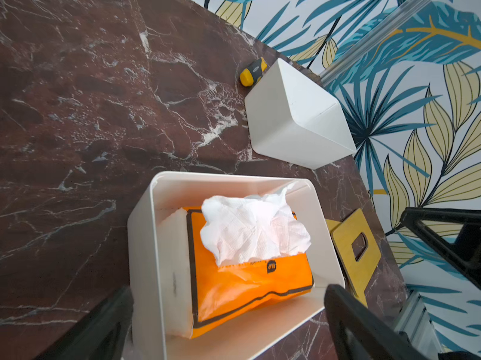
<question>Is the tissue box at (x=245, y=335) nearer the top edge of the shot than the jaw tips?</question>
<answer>No.</answer>
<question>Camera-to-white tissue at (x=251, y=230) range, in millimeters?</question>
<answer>The camera is separated from the white tissue at (x=251, y=230) by 178 mm.</answer>
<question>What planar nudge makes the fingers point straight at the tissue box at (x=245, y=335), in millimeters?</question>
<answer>To point right at the tissue box at (x=245, y=335), I need to shift 14 mm to the right and 95 mm down.</answer>
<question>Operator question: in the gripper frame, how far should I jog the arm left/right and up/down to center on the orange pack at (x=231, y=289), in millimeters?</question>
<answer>To line the gripper up with the orange pack at (x=231, y=289) in its own frame, it should move 3 mm to the right and 56 mm down.</answer>
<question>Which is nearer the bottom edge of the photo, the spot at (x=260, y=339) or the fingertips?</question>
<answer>The spot at (x=260, y=339) is closer to the bottom edge than the fingertips.</answer>
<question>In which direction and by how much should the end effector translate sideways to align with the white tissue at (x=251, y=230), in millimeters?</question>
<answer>The side-to-side move that centers the gripper on the white tissue at (x=251, y=230) is 21 mm to the right.</answer>
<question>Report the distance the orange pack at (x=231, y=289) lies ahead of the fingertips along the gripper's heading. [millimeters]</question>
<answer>Depth-wise, along the approach, the orange pack at (x=231, y=289) lies in front of the fingers by 42 mm.</answer>
